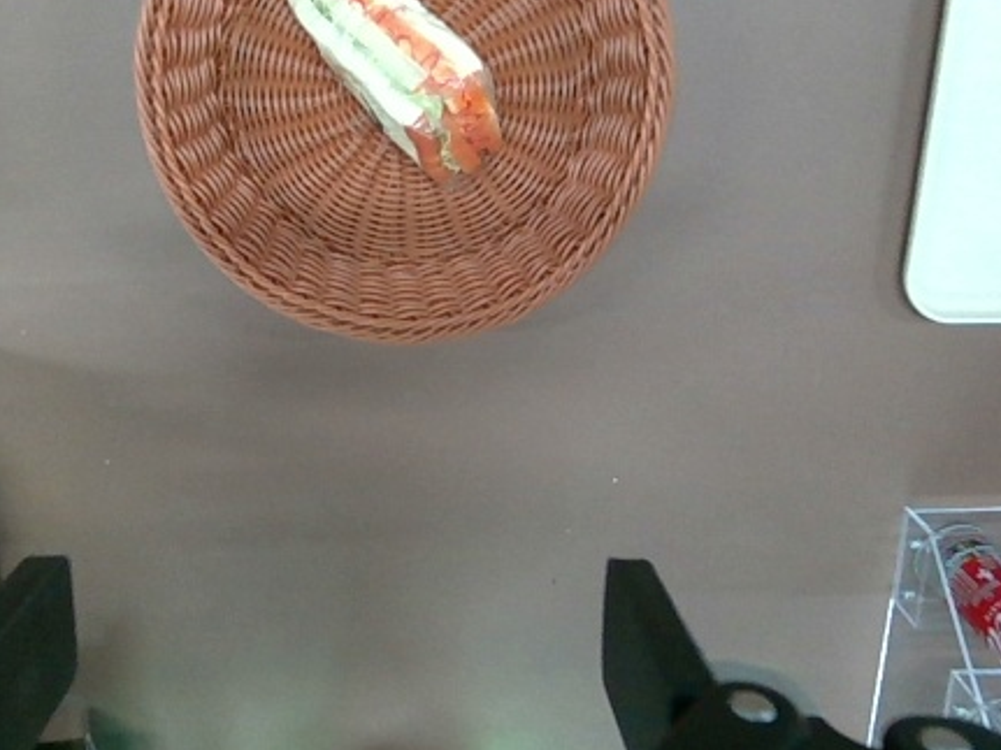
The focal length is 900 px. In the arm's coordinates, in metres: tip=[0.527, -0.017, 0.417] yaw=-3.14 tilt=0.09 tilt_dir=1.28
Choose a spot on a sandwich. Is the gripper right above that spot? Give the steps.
Sandwich: at (400, 52)
Going straight down, the gripper lands at: (406, 202)
Gap right in the image ≈ 0.001 m
Gap up in the image ≈ 0.089 m
Image right, in the arm's axes = (cos(yaw), sin(yaw)) = (cos(-3.14), sin(-3.14)) = (-1.000, -0.002)
Image up, in the arm's axes = (-sin(yaw), cos(yaw)) = (0.002, -1.000)
Move = gap right × image right + gap up × image up = 0.001 × (-1.000, -0.002) + 0.089 × (0.002, -1.000) = (-0.001, -0.089) m
Target = tip + move = (0.527, -0.017) + (-0.001, -0.089) = (0.526, -0.106) m
Distance to move = √((-0.001)² + (-0.089)²) = 0.089 m
Lined up (within 0.02 m)? 0.089 ≥ 0.02, so no
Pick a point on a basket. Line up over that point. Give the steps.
Basket: at (245, 107)
Going straight down, the gripper lands at: (406, 202)
Gap right in the image ≈ -0.096 m
Gap up in the image ≈ 0.057 m
Image right, in the arm's axes = (cos(yaw), sin(yaw)) = (cos(-3.14), sin(-3.14)) = (-1.000, -0.002)
Image up, in the arm's axes = (-sin(yaw), cos(yaw)) = (0.002, -1.000)
Move = gap right × image right + gap up × image up = -0.096 × (-1.000, -0.002) + 0.057 × (0.002, -1.000) = (0.096, -0.057) m
Target = tip + move = (0.527, -0.017) + (0.096, -0.057) = (0.623, -0.074) m
Distance to move = √(0.096² + (-0.057)²) = 0.112 m
Lined up before moving (within 0.02 m)? 0.112 ≥ 0.02, so no
